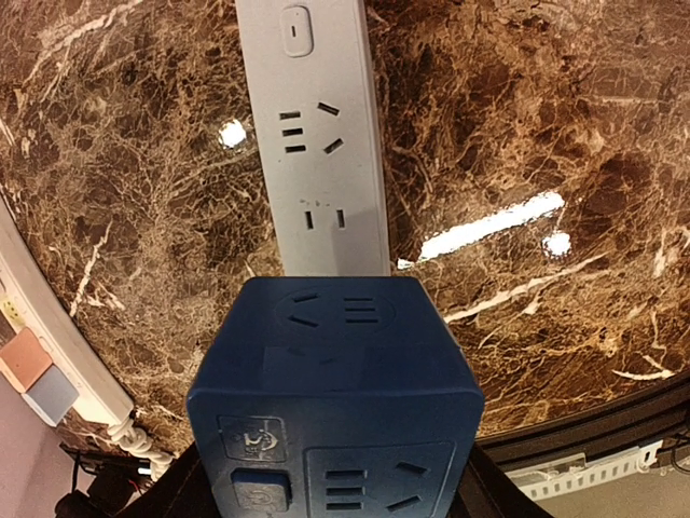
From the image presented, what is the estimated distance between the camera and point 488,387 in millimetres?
202

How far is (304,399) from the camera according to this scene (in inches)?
2.49

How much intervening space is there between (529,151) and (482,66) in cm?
4.1

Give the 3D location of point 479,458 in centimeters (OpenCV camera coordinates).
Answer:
(3.4, 4.6, 7.3)

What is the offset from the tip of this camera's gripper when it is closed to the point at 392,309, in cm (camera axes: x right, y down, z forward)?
(1.5, -3.9, 0.2)

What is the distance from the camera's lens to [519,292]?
168mm

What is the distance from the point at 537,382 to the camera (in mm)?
193

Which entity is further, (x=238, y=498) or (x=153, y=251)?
(x=153, y=251)

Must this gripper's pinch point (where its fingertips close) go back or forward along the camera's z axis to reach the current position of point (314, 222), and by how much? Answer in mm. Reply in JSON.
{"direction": "forward", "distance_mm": 50}

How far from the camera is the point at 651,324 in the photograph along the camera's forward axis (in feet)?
0.515

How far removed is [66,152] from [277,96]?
16.4cm

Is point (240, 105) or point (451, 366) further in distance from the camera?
point (240, 105)

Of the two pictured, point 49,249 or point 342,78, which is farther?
point 49,249

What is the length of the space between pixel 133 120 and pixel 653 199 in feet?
0.869

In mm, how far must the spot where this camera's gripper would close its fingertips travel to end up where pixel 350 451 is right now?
30

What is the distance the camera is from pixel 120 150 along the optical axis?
0.582ft

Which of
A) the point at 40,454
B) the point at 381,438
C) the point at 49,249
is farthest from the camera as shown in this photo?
the point at 40,454

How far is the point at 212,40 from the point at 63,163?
0.137 meters

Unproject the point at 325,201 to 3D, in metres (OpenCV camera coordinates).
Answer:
(-0.004, -0.022, 0.138)

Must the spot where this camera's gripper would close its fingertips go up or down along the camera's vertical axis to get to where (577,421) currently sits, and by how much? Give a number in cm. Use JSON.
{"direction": "down", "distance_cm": 6.1}

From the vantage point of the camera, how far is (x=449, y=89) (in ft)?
0.435

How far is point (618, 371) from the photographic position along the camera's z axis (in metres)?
0.177

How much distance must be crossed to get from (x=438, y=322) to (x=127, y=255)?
20.3cm

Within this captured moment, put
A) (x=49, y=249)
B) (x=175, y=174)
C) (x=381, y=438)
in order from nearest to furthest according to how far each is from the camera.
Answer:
(x=381, y=438), (x=175, y=174), (x=49, y=249)

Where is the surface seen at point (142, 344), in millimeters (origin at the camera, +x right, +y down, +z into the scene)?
(-149, 66, 256)

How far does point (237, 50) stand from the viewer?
141mm

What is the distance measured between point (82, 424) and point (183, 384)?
298 millimetres
